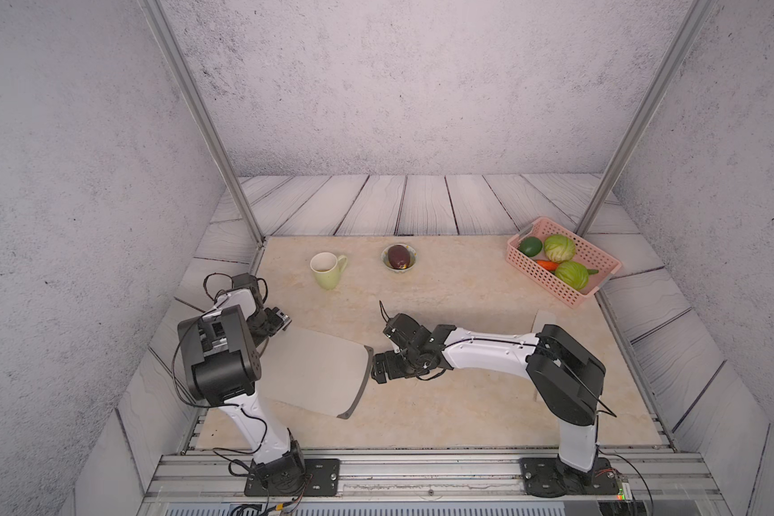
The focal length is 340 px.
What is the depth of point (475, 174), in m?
1.07
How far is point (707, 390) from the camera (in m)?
0.76
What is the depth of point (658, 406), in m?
0.89
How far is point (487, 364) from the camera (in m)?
0.57
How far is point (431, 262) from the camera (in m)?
1.16
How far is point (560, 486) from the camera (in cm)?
72.4
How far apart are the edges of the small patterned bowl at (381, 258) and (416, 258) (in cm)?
11.6
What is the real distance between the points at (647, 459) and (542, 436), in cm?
23.7
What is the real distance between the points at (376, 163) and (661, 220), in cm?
80.2
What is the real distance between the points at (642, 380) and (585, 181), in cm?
61.4
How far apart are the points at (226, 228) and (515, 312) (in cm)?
93.2
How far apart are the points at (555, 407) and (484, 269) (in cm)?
66.6
